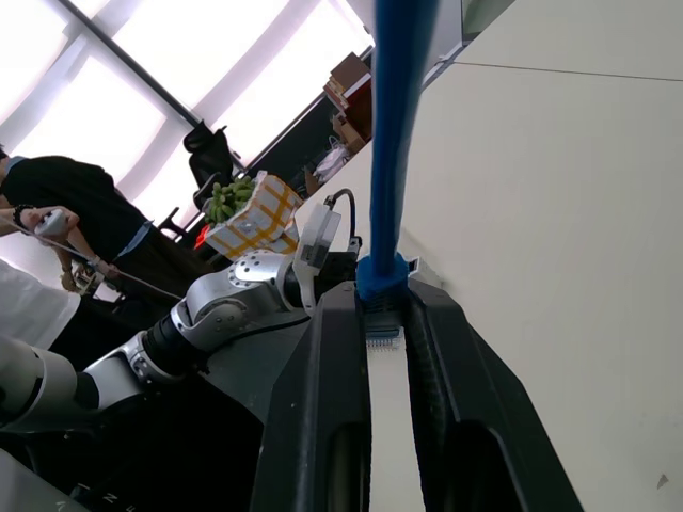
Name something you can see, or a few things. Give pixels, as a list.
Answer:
- blue cable (394, 129)

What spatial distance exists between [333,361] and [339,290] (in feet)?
0.080

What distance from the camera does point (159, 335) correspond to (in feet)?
1.340

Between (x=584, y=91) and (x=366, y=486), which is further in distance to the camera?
(x=584, y=91)

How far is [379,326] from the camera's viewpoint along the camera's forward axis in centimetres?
9.6

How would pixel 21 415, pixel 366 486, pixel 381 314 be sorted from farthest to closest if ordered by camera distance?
1. pixel 21 415
2. pixel 381 314
3. pixel 366 486

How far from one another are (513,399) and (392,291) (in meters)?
0.033

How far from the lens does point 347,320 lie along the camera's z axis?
0.076 m

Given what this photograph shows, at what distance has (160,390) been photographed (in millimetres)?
430

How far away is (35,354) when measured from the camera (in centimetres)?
34.3

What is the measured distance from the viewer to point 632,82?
0.366 metres

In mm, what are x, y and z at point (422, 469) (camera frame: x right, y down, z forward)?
(15, 37, 73)

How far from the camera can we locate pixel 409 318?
8.6 cm

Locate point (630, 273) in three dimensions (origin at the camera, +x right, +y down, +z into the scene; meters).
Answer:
(0.181, 0.011, 0.256)

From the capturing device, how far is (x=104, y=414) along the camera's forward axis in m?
0.390

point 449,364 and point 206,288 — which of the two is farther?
point 206,288

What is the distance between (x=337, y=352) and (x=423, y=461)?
2.5cm

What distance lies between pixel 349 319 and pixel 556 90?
0.474m
